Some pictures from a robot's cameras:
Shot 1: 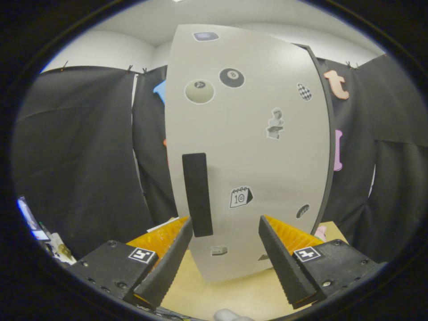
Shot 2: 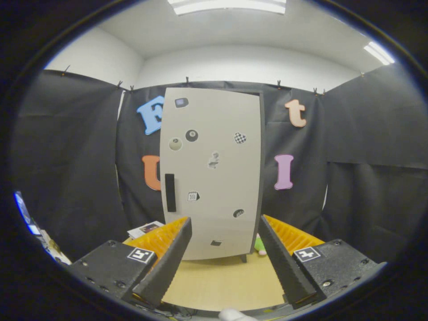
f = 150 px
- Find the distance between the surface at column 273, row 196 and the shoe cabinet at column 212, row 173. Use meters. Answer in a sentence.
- The estimated distance from the shoe cabinet at column 212, row 173 to the surface at column 273, row 196 is 0.739m.
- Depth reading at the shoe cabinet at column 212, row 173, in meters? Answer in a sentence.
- The camera sees the shoe cabinet at column 212, row 173 at a depth of 0.515m.
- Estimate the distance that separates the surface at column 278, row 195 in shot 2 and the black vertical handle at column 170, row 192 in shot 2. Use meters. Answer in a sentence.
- Measured point to point, the surface at column 278, row 195 in shot 2 and the black vertical handle at column 170, row 192 in shot 2 are 0.864m apart.
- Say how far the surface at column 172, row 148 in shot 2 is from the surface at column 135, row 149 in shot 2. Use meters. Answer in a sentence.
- The distance of the surface at column 172, row 148 in shot 2 from the surface at column 135, row 149 in shot 2 is about 0.756m.
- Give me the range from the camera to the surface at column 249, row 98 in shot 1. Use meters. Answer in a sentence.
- The surface at column 249, row 98 in shot 1 sits 0.210m from the camera.
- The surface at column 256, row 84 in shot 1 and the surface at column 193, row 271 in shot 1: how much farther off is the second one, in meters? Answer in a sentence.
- The depth of the surface at column 193, row 271 in shot 1 exceeds that of the surface at column 256, row 84 in shot 1 by 0.244m.
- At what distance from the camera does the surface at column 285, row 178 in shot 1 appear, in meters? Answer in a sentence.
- The range from the camera to the surface at column 285, row 178 in shot 1 is 0.255m.
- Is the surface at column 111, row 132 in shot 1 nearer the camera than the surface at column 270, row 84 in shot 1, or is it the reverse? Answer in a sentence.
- Of the surface at column 270, row 84 in shot 1 and the surface at column 111, row 132 in shot 1, the one nearer the lens is the surface at column 270, row 84 in shot 1.
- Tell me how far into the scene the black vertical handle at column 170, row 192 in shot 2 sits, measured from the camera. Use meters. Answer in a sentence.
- The camera depth at the black vertical handle at column 170, row 192 in shot 2 is 0.495m.
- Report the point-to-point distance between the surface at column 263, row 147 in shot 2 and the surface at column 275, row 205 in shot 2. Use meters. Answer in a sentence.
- The vector from the surface at column 263, row 147 in shot 2 to the surface at column 275, row 205 in shot 2 has a length of 0.752m.
